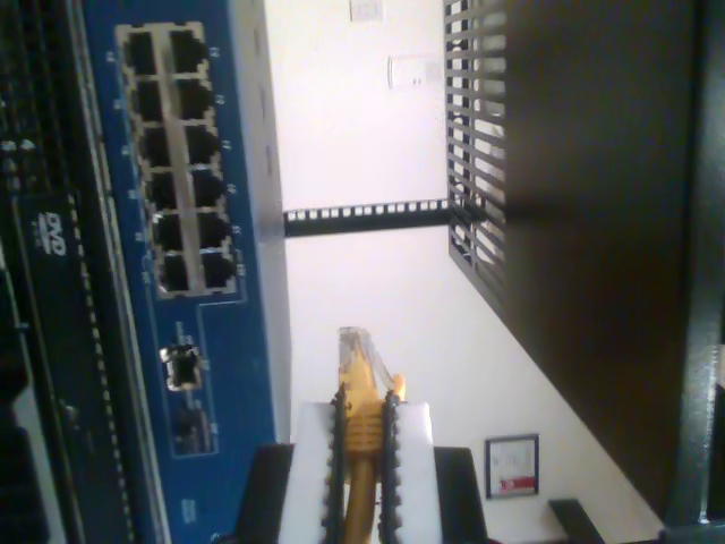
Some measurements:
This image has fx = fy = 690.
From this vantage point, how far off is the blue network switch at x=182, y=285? Approx. 9.0 inches.
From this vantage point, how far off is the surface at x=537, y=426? Approx. 154.1 inches.
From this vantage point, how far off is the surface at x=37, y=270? Approx. 8.3 inches.
